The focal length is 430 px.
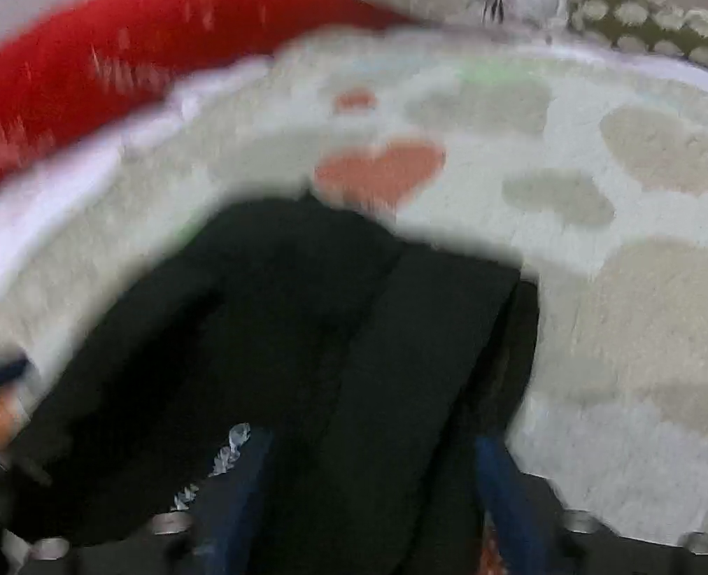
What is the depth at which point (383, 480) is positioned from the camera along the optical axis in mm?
107

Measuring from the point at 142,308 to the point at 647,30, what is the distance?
607 millimetres

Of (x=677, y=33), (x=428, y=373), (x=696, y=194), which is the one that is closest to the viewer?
(x=428, y=373)

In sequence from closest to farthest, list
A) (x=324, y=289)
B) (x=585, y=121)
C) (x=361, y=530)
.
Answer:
1. (x=361, y=530)
2. (x=324, y=289)
3. (x=585, y=121)

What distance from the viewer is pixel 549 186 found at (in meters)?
0.243

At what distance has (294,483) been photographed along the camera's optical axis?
0.111 metres

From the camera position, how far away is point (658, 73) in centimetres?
36.8

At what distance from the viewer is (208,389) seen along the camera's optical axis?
14.1cm

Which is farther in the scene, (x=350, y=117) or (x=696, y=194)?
(x=350, y=117)

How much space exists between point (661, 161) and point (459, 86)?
192 millimetres

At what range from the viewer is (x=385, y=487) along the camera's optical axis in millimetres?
106

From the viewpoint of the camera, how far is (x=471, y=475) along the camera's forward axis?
4.44 inches

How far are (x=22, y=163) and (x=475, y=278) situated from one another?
2.580 feet

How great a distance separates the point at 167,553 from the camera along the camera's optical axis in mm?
63

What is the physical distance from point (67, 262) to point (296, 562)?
1.046ft

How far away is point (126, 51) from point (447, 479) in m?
0.677

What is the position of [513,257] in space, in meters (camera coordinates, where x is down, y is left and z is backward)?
(-0.016, -0.080, -0.205)

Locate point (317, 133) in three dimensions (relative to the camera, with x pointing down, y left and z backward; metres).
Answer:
(-0.131, 0.031, -0.350)

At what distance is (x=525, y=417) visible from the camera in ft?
0.482

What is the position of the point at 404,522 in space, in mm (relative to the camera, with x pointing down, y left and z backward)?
(61, -13, -100)

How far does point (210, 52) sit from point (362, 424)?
62.3cm

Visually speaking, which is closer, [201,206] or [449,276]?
[449,276]

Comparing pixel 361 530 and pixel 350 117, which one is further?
pixel 350 117
